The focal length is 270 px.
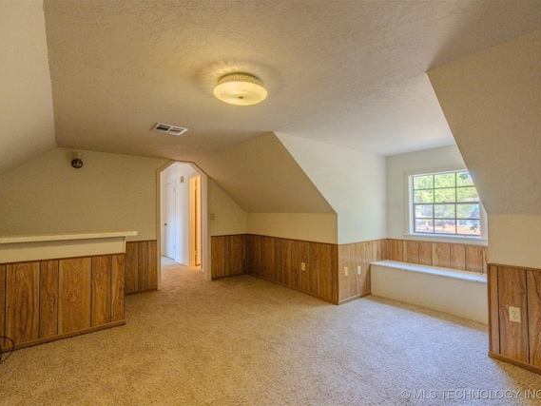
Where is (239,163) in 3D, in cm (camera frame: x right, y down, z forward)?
(-47, -60, 408)

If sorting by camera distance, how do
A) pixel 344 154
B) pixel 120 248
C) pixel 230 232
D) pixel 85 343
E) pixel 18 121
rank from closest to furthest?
pixel 18 121 < pixel 85 343 < pixel 120 248 < pixel 344 154 < pixel 230 232

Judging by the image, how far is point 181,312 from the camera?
3.43 metres

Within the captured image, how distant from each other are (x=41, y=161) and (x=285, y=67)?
3.71 metres

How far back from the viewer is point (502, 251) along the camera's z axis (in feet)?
7.63

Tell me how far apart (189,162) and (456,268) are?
14.7 feet

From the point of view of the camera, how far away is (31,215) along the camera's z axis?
356 cm

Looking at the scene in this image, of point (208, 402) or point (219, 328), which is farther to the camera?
point (219, 328)

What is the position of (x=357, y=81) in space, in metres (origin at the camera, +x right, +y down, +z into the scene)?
(0.62, -0.88, 1.94)

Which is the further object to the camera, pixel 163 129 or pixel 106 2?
pixel 163 129

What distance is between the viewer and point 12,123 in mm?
2102

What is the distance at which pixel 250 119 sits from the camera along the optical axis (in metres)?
2.73

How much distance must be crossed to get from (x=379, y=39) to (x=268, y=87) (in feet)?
2.70

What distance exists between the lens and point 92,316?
9.52ft

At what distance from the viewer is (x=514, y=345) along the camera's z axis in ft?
7.34

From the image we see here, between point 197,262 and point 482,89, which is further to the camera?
point 197,262

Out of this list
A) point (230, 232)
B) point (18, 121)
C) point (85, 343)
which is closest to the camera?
point (18, 121)

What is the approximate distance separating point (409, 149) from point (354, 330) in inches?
107

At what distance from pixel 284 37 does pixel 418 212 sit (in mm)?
3721

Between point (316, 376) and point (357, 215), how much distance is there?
247 centimetres

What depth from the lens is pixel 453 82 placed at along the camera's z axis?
1789 millimetres

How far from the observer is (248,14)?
4.18 feet

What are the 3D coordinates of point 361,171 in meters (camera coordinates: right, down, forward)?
(1.40, -0.48, 4.12)
